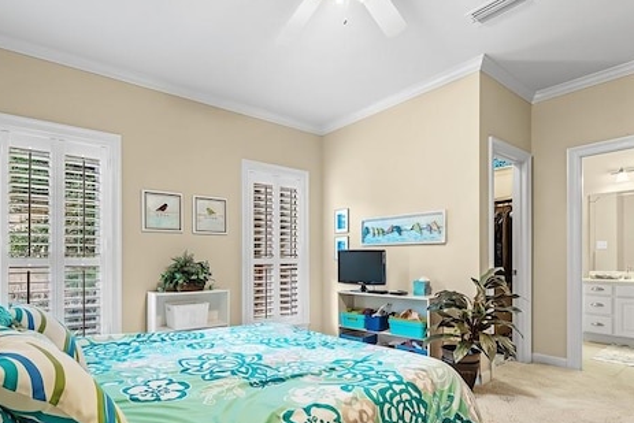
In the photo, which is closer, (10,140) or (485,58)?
(10,140)

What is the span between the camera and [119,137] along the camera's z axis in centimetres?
359

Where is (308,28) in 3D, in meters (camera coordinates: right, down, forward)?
(-0.08, -1.38, 3.16)

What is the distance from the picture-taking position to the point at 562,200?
4.30 metres

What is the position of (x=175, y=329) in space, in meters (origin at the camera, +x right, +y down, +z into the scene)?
(-1.28, 1.06, 3.51)

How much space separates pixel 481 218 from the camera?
12.3ft

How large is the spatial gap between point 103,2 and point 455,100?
3027 mm

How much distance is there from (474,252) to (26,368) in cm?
352

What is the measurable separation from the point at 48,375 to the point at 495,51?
3.86m

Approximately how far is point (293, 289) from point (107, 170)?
8.22 ft

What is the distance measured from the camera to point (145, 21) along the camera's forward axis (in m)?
2.94

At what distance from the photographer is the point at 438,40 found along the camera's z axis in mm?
3428

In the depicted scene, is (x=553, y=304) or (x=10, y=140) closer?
(x=10, y=140)

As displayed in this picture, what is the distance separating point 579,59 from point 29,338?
4.43 m

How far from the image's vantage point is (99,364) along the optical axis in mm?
1760

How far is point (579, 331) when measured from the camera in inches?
163

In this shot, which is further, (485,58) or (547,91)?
(547,91)

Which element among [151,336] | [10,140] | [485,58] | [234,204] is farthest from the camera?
[234,204]

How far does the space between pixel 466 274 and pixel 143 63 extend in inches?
135

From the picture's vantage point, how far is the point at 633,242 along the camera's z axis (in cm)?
591

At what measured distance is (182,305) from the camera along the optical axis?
142 inches

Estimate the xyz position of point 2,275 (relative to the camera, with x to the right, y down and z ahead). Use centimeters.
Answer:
(-244, 50, 290)

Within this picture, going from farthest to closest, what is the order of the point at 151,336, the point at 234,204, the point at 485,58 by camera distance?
the point at 234,204 → the point at 485,58 → the point at 151,336
